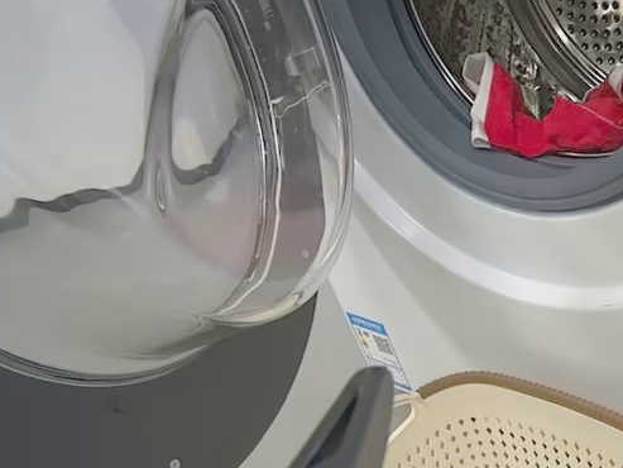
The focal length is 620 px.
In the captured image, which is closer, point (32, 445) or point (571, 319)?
point (32, 445)

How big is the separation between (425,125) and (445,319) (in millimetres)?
191

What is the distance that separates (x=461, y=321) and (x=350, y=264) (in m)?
0.150

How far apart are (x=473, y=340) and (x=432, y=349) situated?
0.073 m

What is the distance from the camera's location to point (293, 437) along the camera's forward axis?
82.4cm

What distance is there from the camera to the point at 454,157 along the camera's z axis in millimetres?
532

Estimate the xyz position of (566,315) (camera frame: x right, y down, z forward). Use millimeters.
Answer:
(204, 63, 479)

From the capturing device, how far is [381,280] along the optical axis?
667 millimetres

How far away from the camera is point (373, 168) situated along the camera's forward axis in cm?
60.6

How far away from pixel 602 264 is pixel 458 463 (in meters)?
0.274

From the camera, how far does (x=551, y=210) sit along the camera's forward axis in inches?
18.48

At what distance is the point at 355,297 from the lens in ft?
2.384

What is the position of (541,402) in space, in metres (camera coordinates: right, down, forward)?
(0.200, 0.150, 0.521)

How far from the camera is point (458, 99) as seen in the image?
22.73 inches

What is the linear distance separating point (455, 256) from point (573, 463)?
0.224 metres

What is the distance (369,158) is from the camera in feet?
1.976

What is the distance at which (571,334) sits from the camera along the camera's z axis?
1.592ft

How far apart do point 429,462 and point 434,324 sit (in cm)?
14.2

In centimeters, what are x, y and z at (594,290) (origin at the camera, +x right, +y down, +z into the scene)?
(22.0, 4.1, 46.1)
